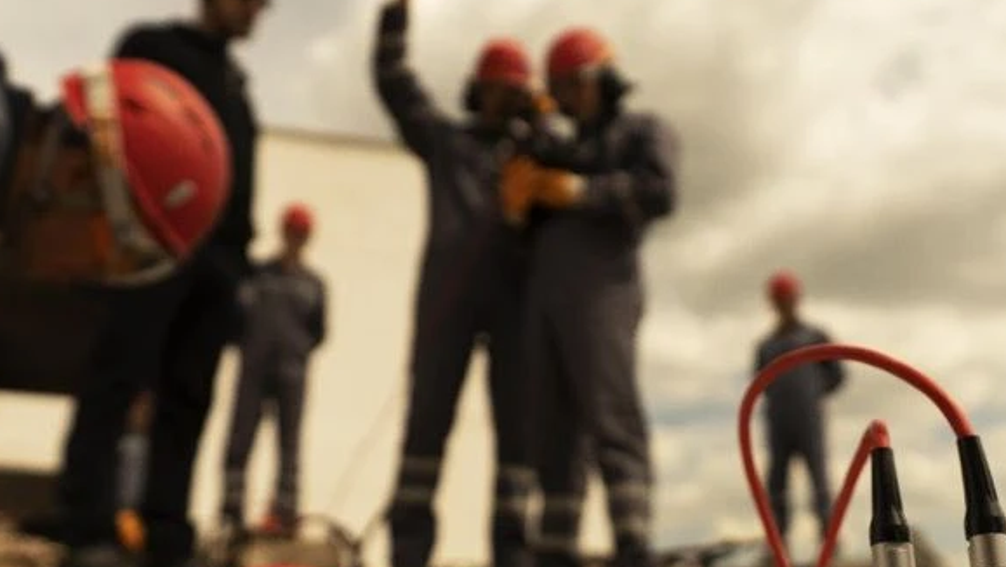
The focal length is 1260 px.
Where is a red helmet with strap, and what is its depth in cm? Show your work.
Position in the image: (152, 160)
Endpoints: (120, 61), (183, 258)
Size in the image = √((183 - 120)² + (258 - 61)²) = 207 px
Real size ≈ 16.8 cm
Depth = focal length · real size / size in the image = 1260 · 16.8 / 207 = 102.3 cm
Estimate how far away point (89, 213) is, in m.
1.019
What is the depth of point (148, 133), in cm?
101.6
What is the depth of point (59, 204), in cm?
100.8
